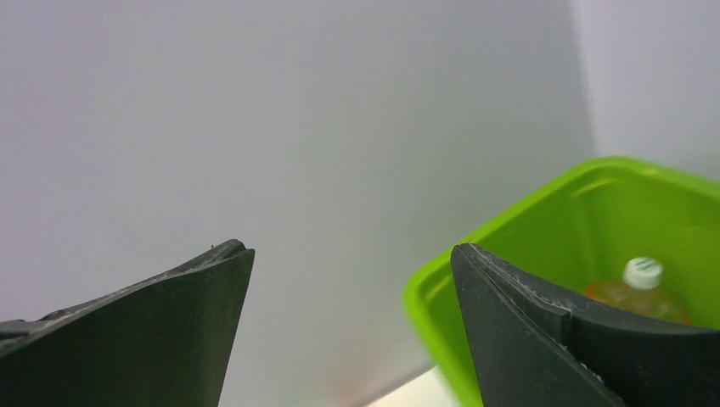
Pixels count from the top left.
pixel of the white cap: <644, 272>
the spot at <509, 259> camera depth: 46.0 centimeters
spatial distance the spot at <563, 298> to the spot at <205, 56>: 42.0 centimeters
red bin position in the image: No red bin in view
